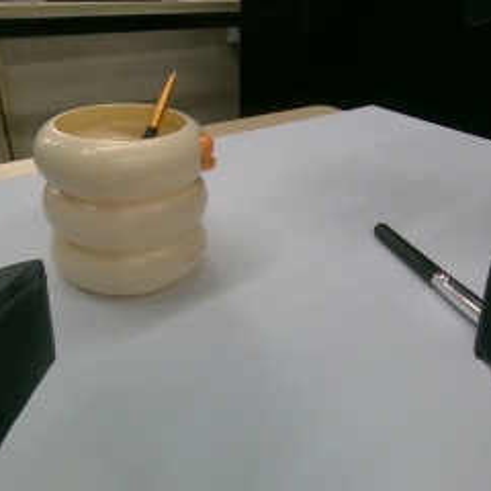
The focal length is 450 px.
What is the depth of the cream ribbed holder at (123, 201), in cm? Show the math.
Actual size ~ 9.5 cm
Opposite edges: (43, 199), (205, 199)
Size in pixels = 205 - 43 = 162 px
Distance from the camera = focal length * actual size / size in pixels = 450 * 9.5 / 162 = 26.4 cm
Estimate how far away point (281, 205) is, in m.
0.396
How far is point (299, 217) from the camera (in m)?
0.377
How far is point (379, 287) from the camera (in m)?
0.299
